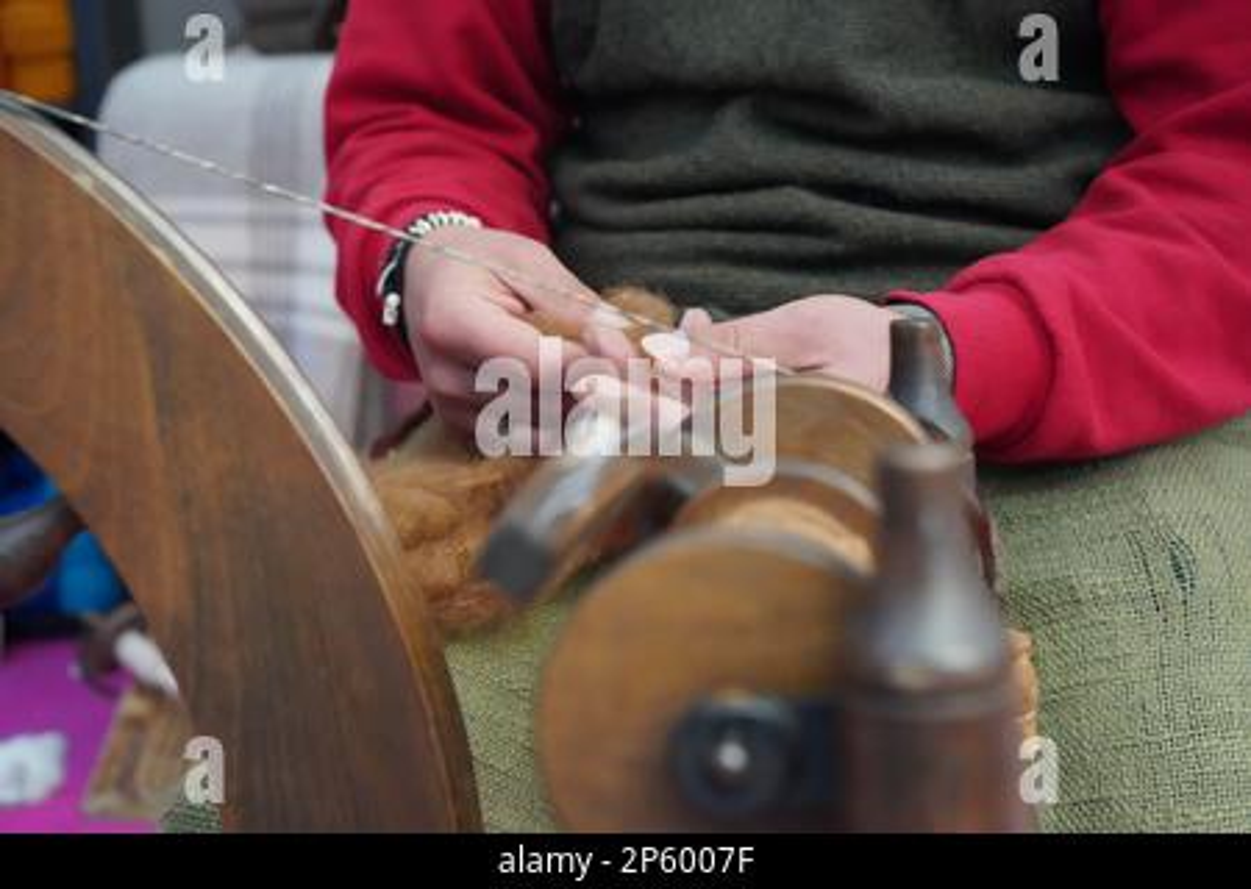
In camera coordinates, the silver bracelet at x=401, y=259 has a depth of 43 inches.
